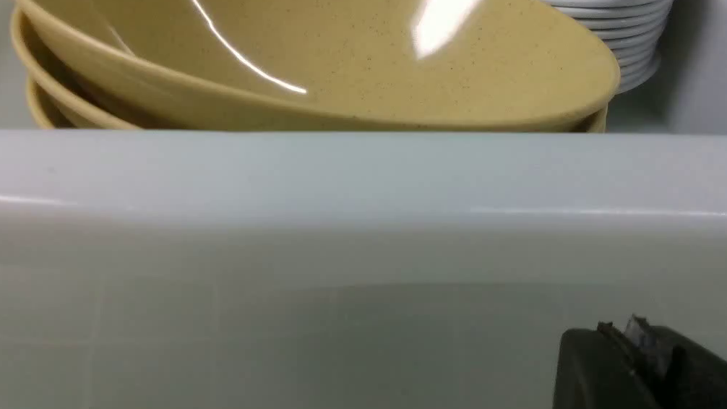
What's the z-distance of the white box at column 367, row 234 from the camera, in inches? 4.3 in from the camera.
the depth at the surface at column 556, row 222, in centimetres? Somewhere near 11.0 cm.
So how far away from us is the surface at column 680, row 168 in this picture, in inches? It's 4.8 in away.
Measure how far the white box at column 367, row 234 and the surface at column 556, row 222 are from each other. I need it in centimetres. approx 3.2 cm
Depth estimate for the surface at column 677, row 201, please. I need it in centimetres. It's roughly 11.4 cm from the lens.
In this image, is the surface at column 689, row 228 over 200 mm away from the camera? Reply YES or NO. NO
